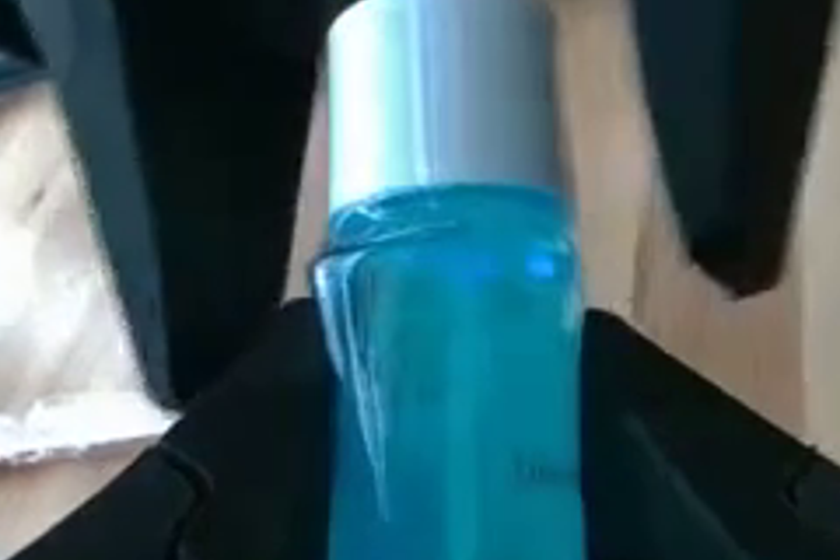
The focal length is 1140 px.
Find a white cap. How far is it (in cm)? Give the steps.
Pixel: (442, 47)
Edges: (329, 98), (556, 81)
Span in the image = sqrt((556 - 329)^2 + (98 - 81)^2) = 228 px
Physical span ≈ 2.1 cm
Depth = focal length * physical span / span in the image = 1140 * 2.1 / 228 = 10.5 cm
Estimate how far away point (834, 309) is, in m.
0.287
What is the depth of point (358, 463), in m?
0.089
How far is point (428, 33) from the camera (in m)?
0.102
